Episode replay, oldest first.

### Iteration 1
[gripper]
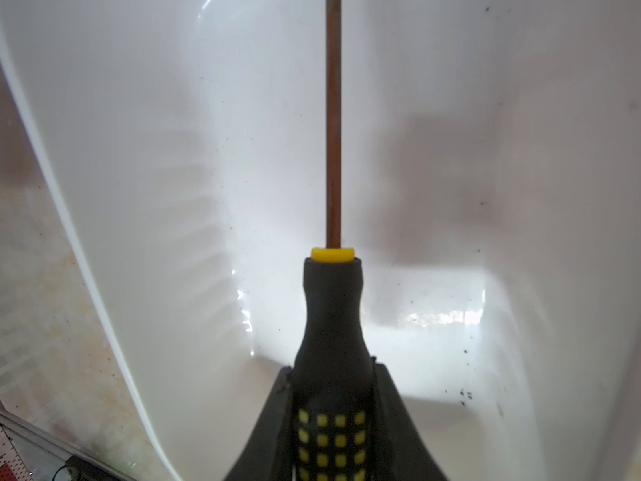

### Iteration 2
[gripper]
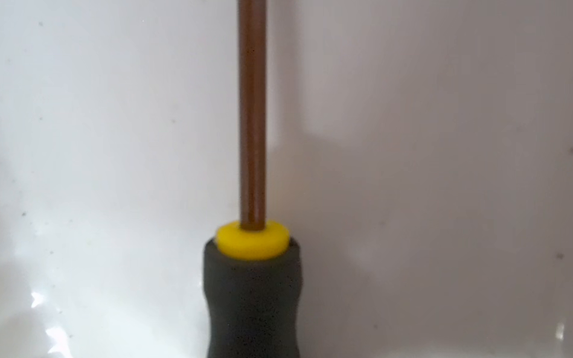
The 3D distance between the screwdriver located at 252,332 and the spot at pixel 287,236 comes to 1.9 centimeters.
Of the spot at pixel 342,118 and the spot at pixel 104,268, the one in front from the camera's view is the spot at pixel 342,118.
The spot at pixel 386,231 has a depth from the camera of 8.9 centimeters.
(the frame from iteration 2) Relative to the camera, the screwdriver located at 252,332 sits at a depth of 7.8 centimeters.
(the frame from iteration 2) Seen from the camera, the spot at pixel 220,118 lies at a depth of 8.5 centimeters.
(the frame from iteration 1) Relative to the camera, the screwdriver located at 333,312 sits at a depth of 8.2 centimeters.
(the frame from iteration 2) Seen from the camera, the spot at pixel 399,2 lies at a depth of 7.3 centimeters.
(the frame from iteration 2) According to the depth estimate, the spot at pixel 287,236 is 8.4 centimeters from the camera.
